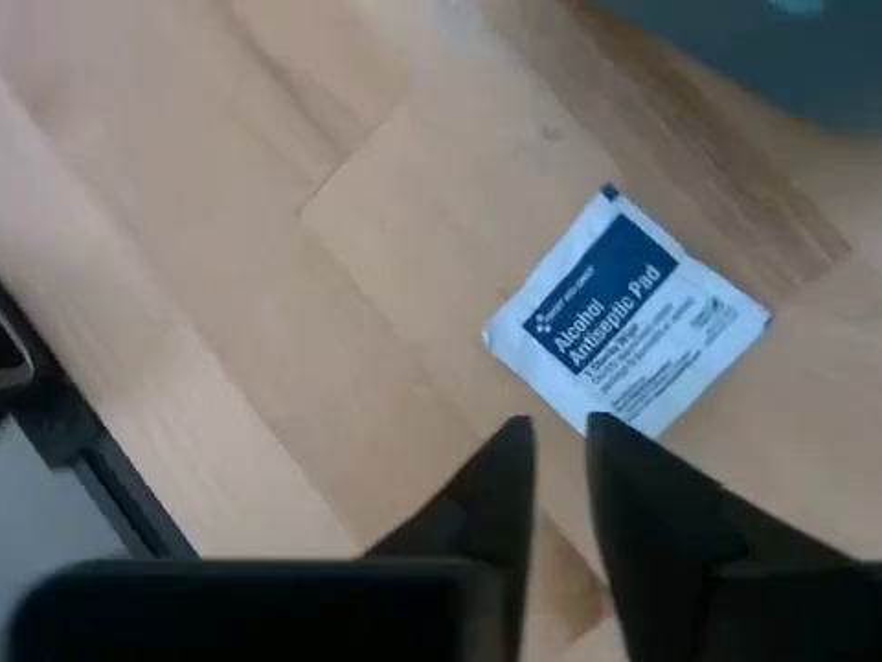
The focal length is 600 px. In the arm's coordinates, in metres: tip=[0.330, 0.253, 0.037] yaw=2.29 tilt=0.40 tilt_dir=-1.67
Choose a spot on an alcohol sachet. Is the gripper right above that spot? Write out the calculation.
Alcohol sachet: pixel (627, 315)
Spot straight below the gripper: (581, 405)
Error right in the image ≈ 0.009 m
Error up in the image ≈ 0.021 m
Image right, in the arm's axes = (cos(yaw), sin(yaw)) = (cos(2.29), sin(2.29)) = (-0.659, 0.752)
Image up, in the arm's axes = (-sin(yaw), cos(yaw)) = (-0.752, -0.659)
Move = error right × image right + error up × image up = 0.009 × (-0.659, 0.752) + 0.021 × (-0.752, -0.659) = (-0.022, -0.007) m
Target = tip + move = (0.330, 0.253) + (-0.022, -0.007) = (0.308, 0.246) m
Length of the move = √((-0.022)² + (-0.007)²) = 0.023 m
Lined up (within 0.02 m)? 0.023 ≥ 0.02, so no
